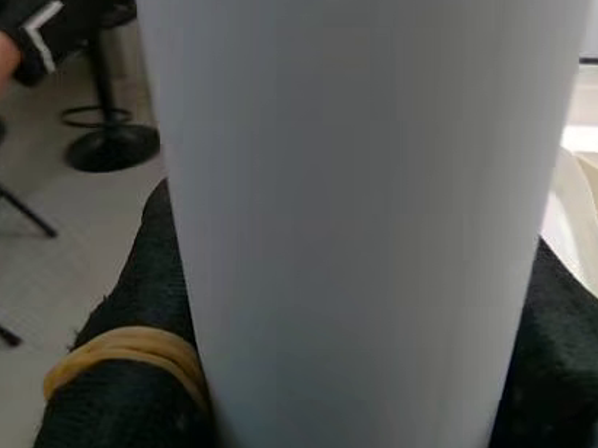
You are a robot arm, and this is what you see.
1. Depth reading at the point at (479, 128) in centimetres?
5.4 cm.
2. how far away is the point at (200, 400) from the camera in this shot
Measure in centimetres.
6.2 cm.
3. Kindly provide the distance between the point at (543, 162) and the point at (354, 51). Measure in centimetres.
2.6 cm.
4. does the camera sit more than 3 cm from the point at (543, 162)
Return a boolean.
True
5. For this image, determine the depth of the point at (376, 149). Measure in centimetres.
5.4 cm.
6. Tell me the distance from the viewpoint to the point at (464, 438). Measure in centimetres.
6.4 cm.
